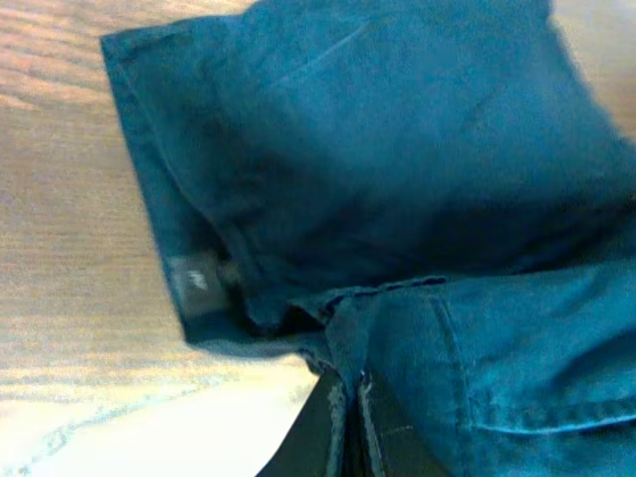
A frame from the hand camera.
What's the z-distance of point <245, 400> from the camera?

282 millimeters

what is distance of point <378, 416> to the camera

70 millimeters

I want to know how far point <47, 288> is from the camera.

265 millimeters

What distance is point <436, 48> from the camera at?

407 millimeters

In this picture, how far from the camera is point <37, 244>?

269 millimeters

